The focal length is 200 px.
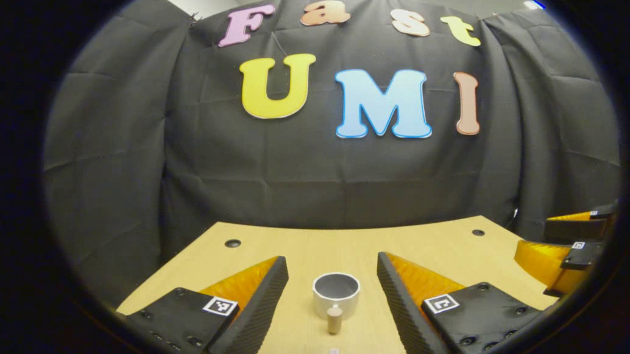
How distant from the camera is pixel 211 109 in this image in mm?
714

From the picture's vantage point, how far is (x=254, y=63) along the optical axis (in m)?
0.657

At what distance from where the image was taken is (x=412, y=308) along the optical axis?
0.062 metres

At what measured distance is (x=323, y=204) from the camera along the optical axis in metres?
0.748

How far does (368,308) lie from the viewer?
12.46 inches

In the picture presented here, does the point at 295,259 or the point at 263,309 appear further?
the point at 295,259

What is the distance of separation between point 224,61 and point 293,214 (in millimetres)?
834

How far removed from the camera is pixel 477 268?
34.0 centimetres

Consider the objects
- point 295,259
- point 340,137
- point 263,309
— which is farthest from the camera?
point 340,137

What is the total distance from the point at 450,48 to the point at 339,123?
0.701 metres

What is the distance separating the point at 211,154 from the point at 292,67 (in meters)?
0.525

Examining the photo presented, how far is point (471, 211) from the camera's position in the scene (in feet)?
2.098

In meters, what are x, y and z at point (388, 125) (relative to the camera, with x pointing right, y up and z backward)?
(0.276, 0.221, -0.677)

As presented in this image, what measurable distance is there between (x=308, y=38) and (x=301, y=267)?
0.942 meters

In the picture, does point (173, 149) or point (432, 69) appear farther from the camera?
point (173, 149)

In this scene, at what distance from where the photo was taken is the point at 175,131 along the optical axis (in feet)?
2.411

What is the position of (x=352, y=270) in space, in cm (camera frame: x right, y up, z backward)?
(9.6, -28.6, -46.2)
